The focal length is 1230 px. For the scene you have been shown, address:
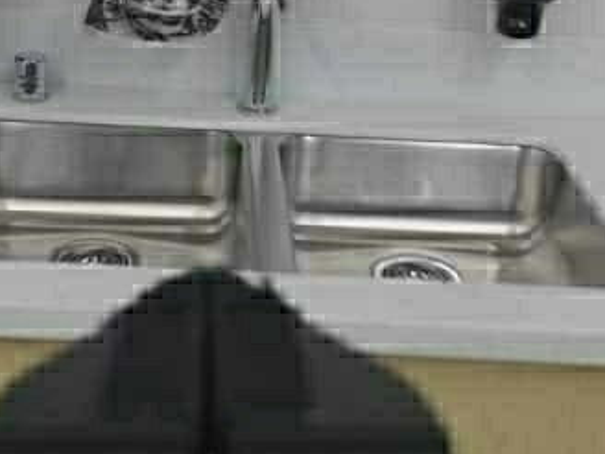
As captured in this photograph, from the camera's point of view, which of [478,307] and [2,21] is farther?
[2,21]

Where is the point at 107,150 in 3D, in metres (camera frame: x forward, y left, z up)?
(1.427, 0.228, 0.090)

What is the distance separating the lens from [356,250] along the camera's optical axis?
4.761 feet

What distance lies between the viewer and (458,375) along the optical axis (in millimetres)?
1092

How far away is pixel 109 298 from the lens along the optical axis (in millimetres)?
1036

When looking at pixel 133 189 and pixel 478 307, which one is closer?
pixel 478 307

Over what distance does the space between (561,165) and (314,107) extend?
0.988 ft

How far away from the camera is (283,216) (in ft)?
4.123

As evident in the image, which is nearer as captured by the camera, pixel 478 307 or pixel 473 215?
pixel 478 307

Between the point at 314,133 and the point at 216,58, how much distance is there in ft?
0.547

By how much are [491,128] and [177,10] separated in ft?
1.421

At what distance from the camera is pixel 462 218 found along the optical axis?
1.475m

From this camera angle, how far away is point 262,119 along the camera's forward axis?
1.452m

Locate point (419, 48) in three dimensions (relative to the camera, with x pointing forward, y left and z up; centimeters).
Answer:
(150.6, -14.2, 21.7)

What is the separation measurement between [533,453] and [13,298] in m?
0.491

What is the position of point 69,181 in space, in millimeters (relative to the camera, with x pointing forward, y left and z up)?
(1439, 276, 54)

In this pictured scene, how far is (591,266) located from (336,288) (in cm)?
31.6

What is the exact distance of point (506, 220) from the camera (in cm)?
147.6

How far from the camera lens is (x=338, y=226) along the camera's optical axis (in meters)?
1.460

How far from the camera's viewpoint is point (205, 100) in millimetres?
1490

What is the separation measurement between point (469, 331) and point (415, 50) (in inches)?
21.63
